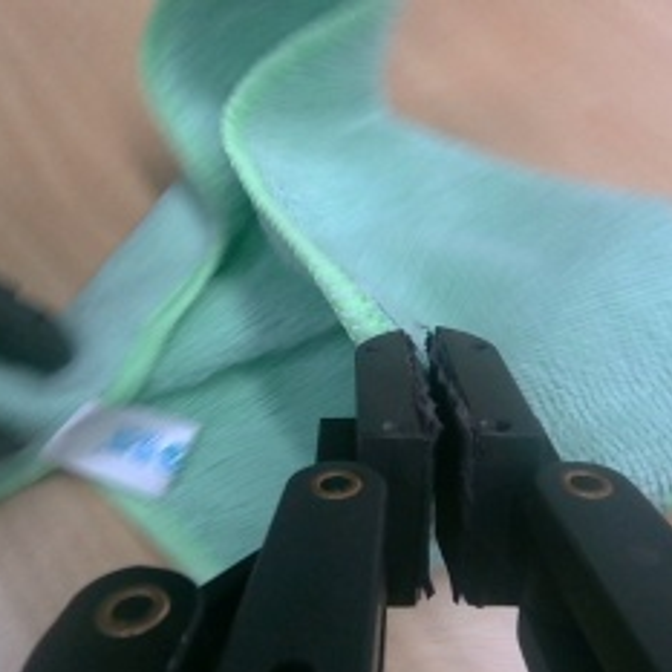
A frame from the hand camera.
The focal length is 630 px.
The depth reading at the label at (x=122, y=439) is 167 mm.
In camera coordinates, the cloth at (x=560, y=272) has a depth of 177 mm.
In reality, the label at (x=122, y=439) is 22 mm wide.
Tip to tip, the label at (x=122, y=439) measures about 33 mm.
